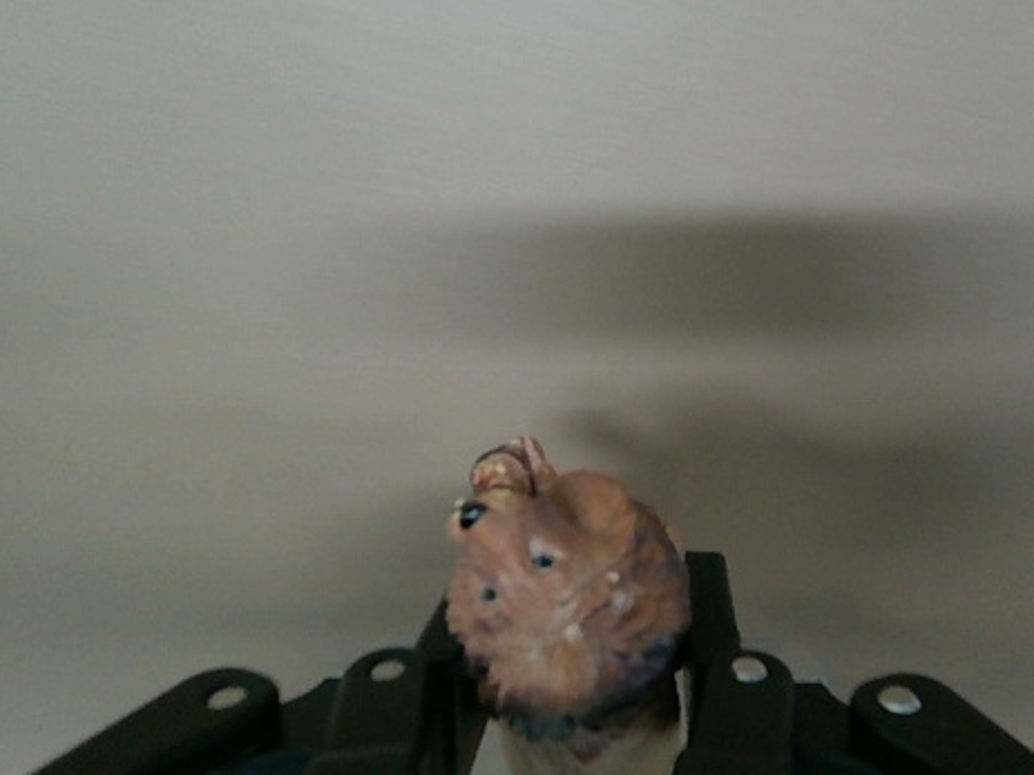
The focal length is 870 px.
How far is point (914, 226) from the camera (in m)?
0.206
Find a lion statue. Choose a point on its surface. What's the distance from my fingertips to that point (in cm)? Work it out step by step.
Where the fingertips would meet: at (591, 602), depth: about 16.4 cm
Lion statue: at (568, 599), depth: about 11.1 cm
Forward = object depth - fingertip depth = 11.1 - 16.4 = -5.3 cm
Right of the fingertips: about 0.0 cm
Down from the fingertips: about -2.1 cm
Distance = sqrt(forward^2 + right^2 + down^2) = sqrt((-5.3)^2 + 0.0^2 + (-2.1)^2) = 5.7 cm
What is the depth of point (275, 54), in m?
0.200
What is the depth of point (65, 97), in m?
0.202
